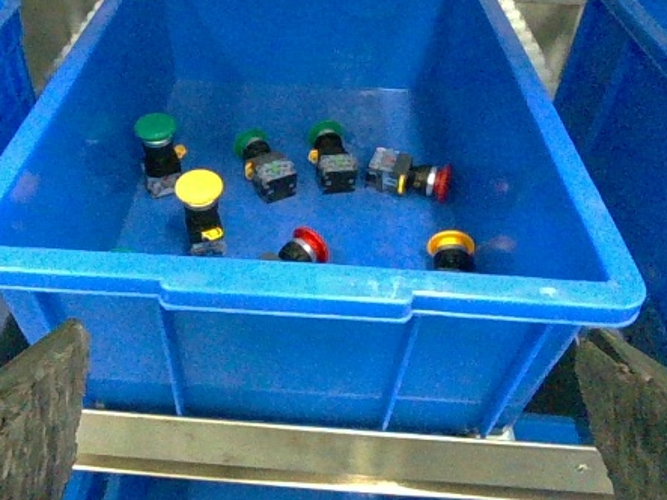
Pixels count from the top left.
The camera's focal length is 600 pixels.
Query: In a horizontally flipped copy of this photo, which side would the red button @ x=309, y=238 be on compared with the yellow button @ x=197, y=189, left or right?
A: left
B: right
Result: A
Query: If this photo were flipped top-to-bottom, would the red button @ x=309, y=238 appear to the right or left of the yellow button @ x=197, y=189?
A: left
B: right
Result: B
